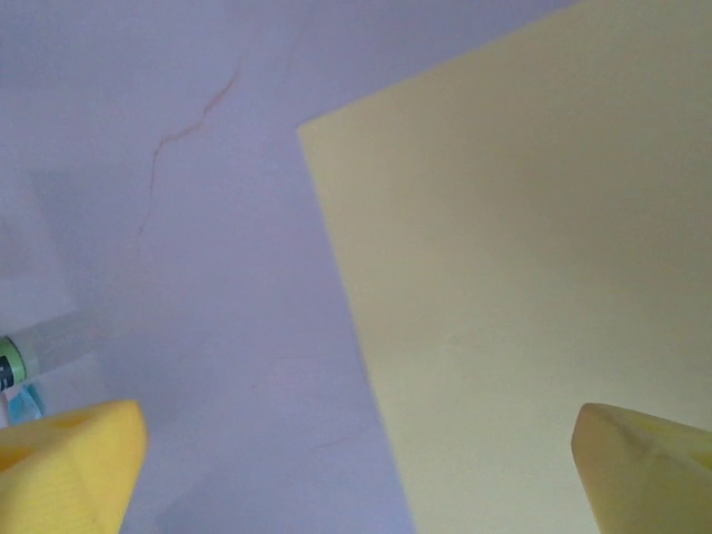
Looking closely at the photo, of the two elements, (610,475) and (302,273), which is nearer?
(610,475)

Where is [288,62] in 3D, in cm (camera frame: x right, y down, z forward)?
(-2.4, -7.6, 16.1)

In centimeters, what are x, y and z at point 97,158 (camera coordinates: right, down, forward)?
(-14.7, -6.2, 24.9)

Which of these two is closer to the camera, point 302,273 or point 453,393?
point 453,393

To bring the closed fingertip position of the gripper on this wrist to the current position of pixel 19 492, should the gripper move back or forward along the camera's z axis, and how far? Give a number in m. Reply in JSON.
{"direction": "back", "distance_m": 0.032}

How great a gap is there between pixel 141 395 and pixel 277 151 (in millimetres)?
219

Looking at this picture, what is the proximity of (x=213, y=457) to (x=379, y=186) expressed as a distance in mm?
213

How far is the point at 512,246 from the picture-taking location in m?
0.137

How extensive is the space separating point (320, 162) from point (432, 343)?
0.080m

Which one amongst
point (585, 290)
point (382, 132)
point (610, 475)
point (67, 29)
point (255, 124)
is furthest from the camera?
point (67, 29)

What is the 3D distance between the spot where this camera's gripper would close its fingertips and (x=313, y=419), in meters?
0.126

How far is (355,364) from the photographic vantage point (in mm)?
186

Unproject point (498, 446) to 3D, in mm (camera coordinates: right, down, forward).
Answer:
(53, 66, 160)

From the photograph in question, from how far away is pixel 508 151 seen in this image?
0.129 metres

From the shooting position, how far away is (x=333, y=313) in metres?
0.185

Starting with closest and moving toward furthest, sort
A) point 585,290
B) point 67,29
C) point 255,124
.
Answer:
point 585,290, point 255,124, point 67,29

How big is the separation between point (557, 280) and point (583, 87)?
0.055m

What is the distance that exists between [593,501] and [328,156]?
0.429 ft

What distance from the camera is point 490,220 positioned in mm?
138

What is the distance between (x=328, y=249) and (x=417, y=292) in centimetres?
4.1

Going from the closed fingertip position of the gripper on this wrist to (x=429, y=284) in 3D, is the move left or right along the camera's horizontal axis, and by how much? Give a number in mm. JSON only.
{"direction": "right", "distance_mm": 26}

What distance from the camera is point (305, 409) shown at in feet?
0.695

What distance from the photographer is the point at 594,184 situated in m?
0.120

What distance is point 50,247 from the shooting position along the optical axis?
12.41 inches

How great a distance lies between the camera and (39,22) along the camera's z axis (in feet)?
0.792

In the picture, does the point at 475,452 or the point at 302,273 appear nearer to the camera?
the point at 475,452

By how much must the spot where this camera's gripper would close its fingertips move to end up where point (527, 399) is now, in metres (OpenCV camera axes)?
(0.058, 0.012, 0.054)
